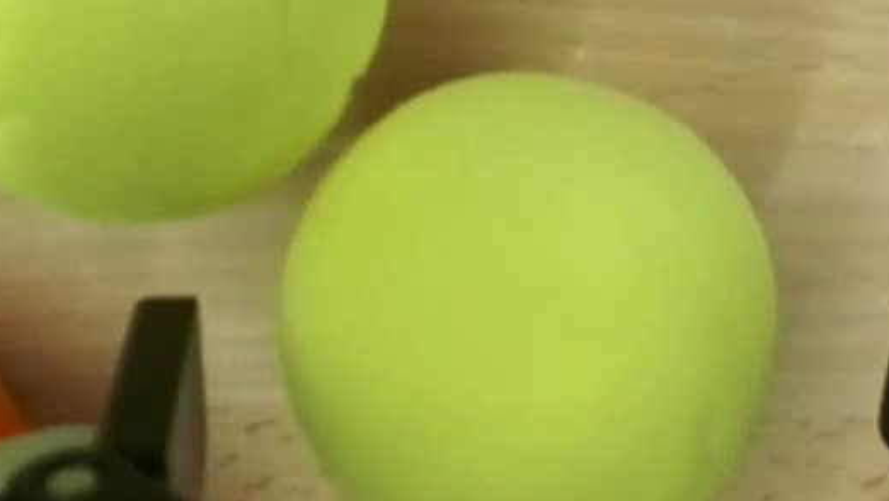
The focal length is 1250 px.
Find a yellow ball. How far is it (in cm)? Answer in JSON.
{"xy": [528, 322], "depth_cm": 13.1}
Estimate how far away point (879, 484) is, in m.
0.177
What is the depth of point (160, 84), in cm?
12.8
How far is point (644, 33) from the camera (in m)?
0.168
